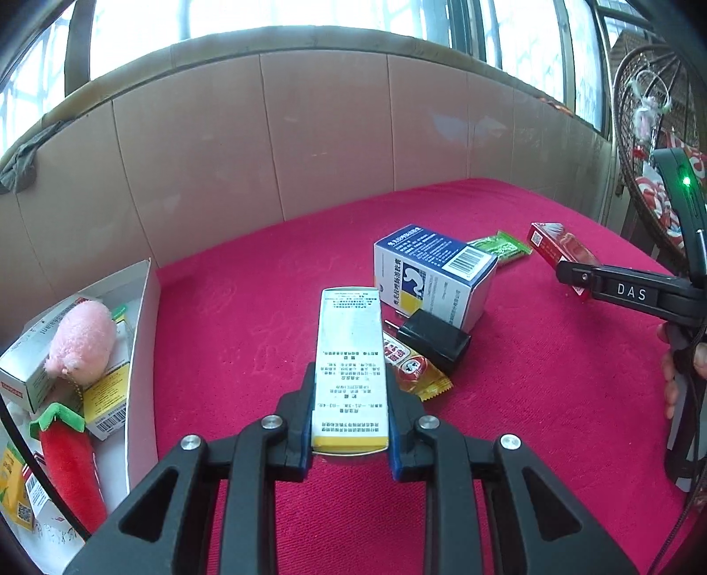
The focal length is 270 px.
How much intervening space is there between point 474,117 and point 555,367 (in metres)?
0.505

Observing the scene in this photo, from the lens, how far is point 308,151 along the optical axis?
0.327 m

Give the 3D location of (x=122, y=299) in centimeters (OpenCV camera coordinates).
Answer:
(-26.3, -0.1, 23.5)

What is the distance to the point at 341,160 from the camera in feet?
1.169

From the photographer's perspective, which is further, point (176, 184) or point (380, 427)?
point (176, 184)

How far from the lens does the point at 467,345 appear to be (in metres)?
0.158

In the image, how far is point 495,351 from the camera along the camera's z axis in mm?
166

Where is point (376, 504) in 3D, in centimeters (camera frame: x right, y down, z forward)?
(1.3, 9.8, 10.3)

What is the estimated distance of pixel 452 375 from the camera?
0.515 ft

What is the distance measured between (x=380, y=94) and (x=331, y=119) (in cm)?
9.3

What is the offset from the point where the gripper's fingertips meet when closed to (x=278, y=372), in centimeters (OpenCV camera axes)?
(-4.6, 1.2, 3.9)

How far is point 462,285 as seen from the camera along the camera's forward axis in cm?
14.9

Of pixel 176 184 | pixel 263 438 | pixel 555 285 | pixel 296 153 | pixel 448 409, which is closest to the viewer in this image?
pixel 263 438

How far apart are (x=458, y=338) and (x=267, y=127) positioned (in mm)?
323

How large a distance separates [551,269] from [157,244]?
0.476 metres

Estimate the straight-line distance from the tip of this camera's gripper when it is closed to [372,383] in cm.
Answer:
4.5

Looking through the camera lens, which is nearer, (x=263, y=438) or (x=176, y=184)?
(x=263, y=438)

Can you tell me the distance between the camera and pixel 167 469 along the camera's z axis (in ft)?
0.164

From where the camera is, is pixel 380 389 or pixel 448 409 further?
pixel 448 409

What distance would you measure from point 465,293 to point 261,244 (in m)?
0.249

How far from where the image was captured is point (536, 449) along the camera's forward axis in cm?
10.9

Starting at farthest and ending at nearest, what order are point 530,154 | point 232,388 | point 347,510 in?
point 530,154 > point 232,388 > point 347,510

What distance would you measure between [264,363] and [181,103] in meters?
0.311

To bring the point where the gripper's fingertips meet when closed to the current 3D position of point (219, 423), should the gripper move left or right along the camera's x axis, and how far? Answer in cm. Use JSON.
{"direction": "left", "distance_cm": 7.9}

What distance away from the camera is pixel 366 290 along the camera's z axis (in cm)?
11.3

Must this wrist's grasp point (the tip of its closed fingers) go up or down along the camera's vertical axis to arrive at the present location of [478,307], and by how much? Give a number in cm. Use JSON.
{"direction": "up", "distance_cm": 3.0}

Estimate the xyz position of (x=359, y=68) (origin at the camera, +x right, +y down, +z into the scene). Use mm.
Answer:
(16, -330, 283)
